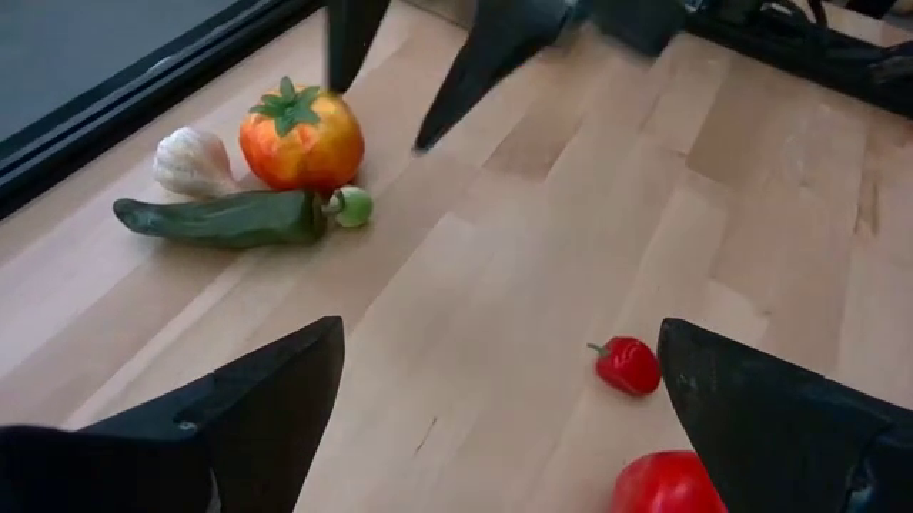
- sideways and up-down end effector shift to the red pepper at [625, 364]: 8.5 cm to the right / 9.3 cm down.
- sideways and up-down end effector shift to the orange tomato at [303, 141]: 11.1 cm to the left / 2.7 cm up.
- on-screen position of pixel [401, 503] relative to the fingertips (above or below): Below.
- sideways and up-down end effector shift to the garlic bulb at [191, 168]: 18.8 cm to the left / 1.0 cm up.
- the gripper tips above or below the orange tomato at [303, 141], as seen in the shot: Below.
